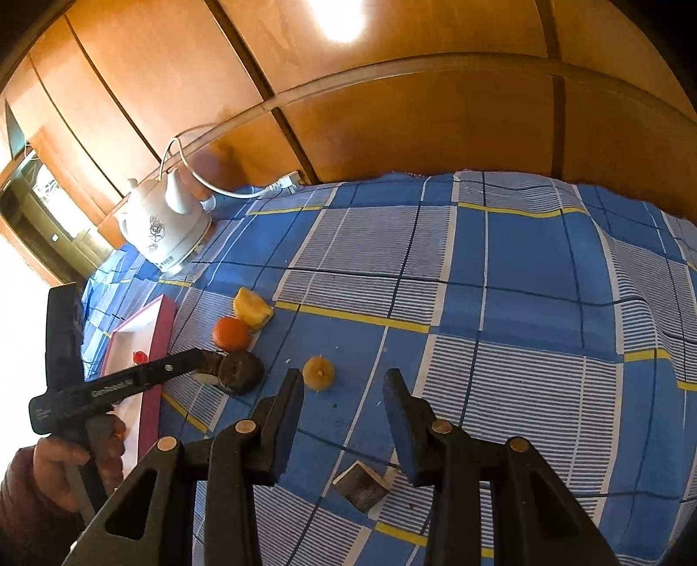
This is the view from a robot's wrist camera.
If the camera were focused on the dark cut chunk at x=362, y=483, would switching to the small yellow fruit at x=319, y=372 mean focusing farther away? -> yes
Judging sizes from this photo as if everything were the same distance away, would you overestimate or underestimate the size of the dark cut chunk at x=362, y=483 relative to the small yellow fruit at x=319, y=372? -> overestimate
